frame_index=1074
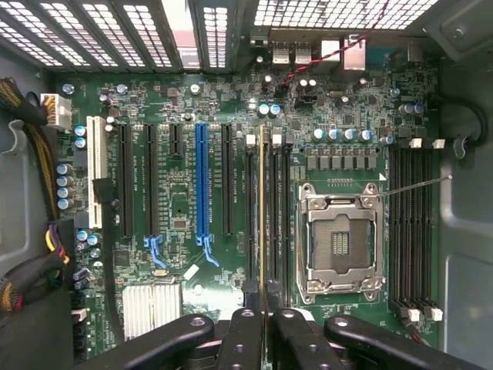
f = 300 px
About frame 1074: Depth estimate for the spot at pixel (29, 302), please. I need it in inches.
7.3 in
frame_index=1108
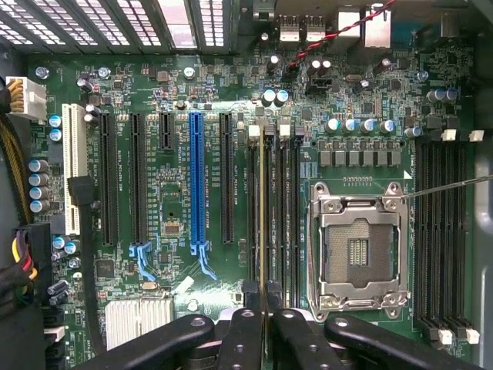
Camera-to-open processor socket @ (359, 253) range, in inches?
8.7 in
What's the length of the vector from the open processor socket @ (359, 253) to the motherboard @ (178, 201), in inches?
5.4 in
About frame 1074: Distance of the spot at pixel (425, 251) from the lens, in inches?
10.3 in
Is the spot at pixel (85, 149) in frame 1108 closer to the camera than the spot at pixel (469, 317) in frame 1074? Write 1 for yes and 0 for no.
1
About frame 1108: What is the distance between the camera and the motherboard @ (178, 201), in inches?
8.4 in
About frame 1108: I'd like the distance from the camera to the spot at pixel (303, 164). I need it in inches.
8.6 in
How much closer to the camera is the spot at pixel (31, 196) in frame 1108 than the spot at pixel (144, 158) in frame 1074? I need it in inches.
1.5 in
